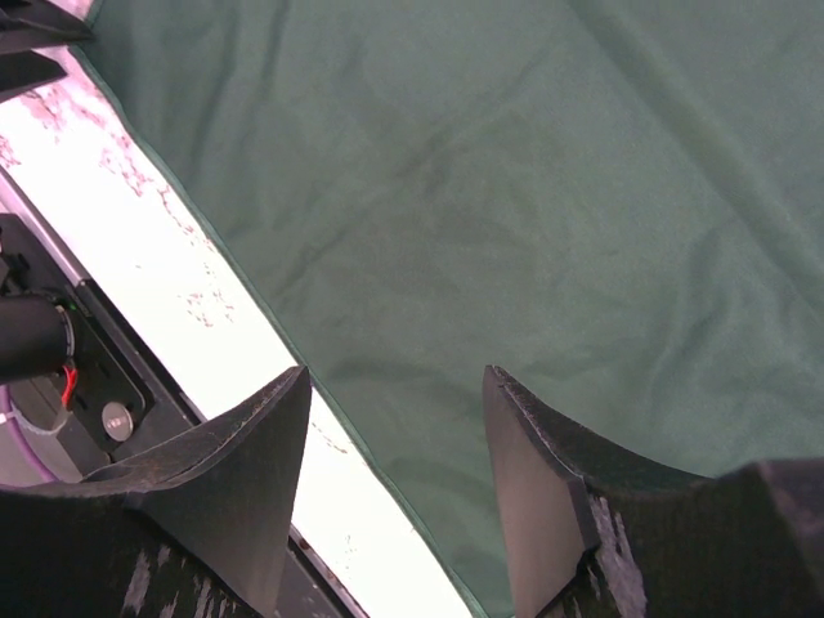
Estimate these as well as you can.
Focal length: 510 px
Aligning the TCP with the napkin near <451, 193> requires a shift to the right.
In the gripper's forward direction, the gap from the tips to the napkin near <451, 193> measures 13.9 centimeters.
